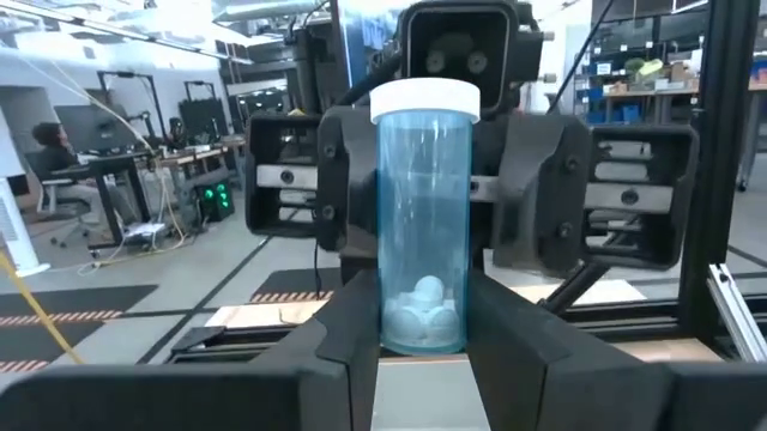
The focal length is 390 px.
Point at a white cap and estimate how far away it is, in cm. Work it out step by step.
Location: (416, 93)
Opposite edges: (370, 100), (479, 100)
Size in the image = 479 - 370 = 109 px
True size ≈ 2.6 cm
Depth = focal length * true size / size in the image = 390 * 2.6 / 109 = 9.3 cm
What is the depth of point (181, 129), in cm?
464.0
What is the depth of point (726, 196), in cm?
46.0
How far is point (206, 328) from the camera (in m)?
0.622
